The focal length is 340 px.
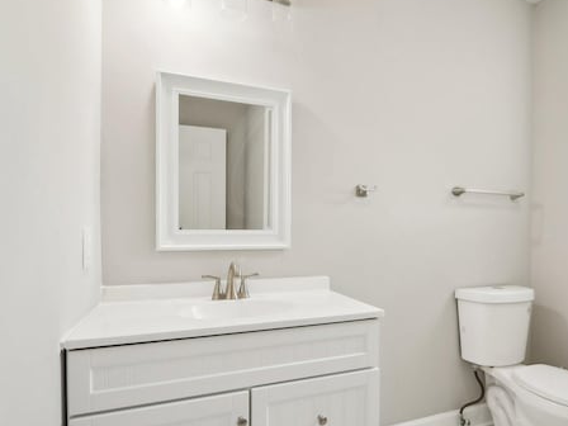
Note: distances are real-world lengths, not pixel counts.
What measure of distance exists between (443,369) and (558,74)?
1847mm

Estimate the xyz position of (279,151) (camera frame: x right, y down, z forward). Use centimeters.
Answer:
(-1, -27, 154)

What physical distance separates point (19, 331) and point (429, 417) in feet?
6.20

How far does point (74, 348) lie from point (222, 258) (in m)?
0.67

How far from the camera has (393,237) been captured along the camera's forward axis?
171cm

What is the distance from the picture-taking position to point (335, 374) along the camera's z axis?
109cm

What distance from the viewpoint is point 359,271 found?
1.65m

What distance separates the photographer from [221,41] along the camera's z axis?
1505mm

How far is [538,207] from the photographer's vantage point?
6.52 feet

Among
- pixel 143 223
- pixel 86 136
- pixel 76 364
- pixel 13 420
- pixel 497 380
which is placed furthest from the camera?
pixel 497 380

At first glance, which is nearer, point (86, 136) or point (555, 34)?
point (86, 136)

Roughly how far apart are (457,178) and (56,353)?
190 cm

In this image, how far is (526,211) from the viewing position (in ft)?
6.61

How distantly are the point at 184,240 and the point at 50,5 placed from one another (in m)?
0.83

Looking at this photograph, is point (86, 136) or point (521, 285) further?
point (521, 285)

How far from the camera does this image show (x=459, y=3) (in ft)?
6.24

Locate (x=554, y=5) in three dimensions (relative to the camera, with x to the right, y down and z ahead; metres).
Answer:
(1.62, -1.23, 1.96)

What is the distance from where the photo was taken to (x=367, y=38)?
5.63 ft

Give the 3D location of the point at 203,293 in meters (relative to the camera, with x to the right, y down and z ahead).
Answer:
(-0.32, 0.34, 1.42)

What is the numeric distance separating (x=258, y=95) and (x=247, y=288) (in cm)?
83

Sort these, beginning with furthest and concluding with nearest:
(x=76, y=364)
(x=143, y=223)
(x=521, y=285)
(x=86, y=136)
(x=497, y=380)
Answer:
(x=521, y=285)
(x=497, y=380)
(x=143, y=223)
(x=86, y=136)
(x=76, y=364)

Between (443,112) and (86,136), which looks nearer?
(86,136)

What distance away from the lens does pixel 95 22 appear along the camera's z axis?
130 cm
